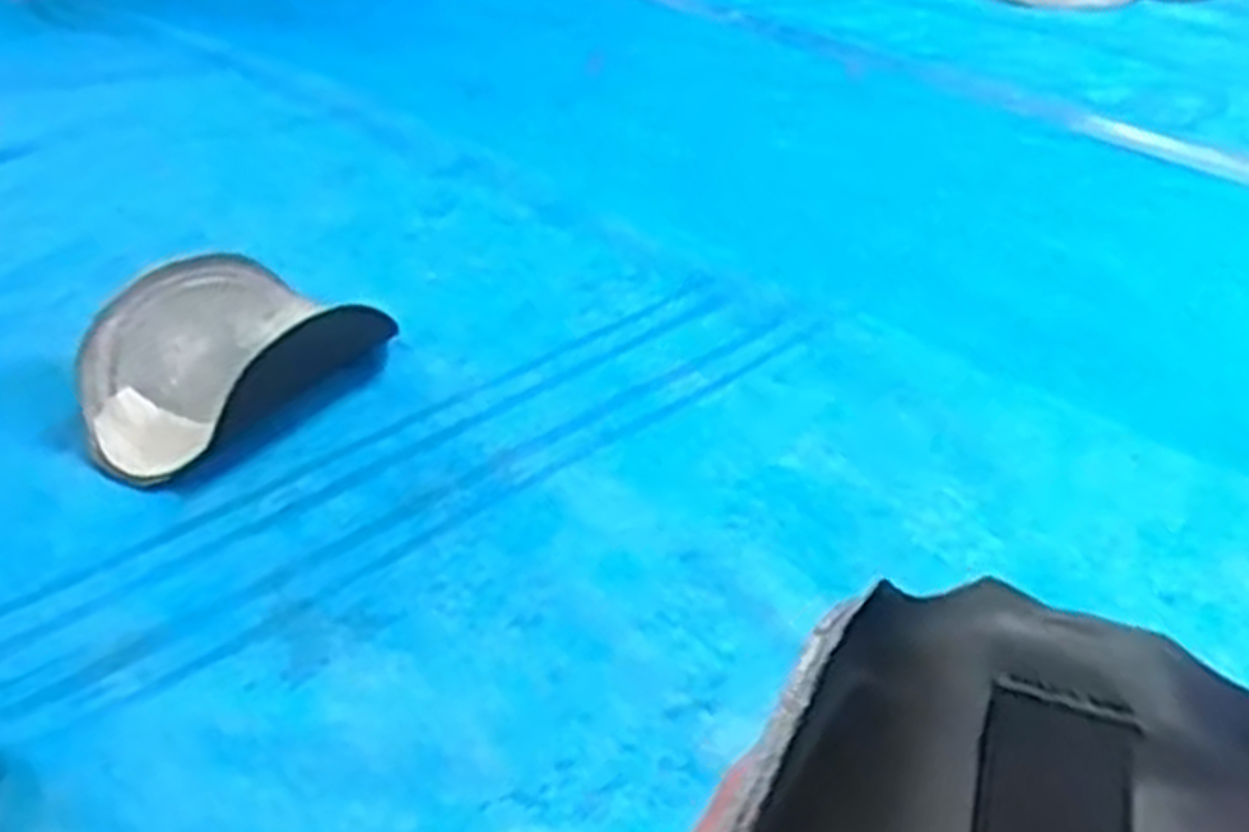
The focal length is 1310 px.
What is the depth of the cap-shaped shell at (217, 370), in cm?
62.6
